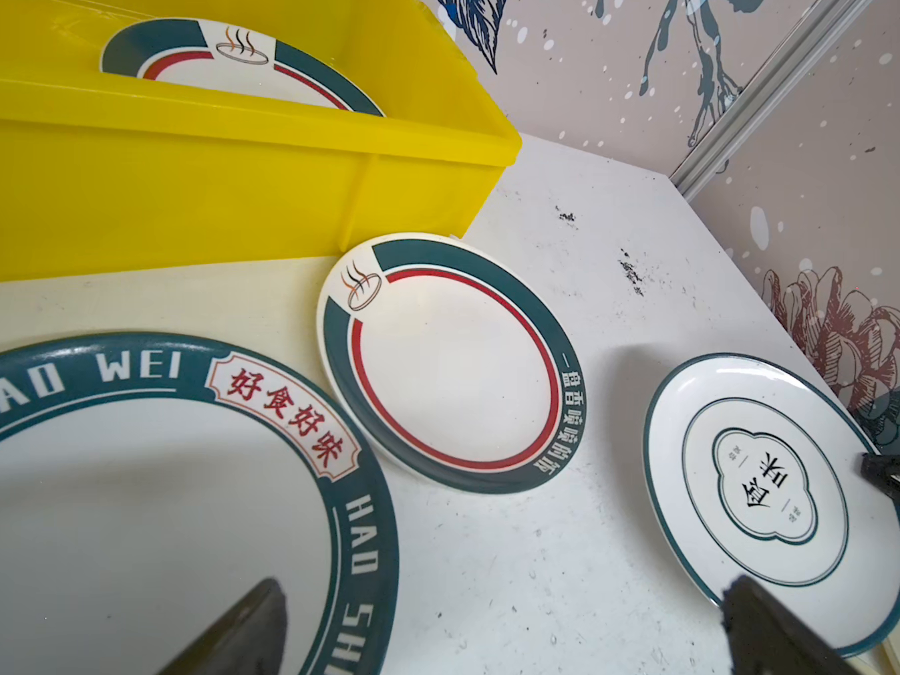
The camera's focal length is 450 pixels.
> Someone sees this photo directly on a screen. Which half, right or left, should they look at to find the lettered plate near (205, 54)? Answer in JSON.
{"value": "left"}
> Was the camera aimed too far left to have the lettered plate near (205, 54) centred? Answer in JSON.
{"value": "no"}
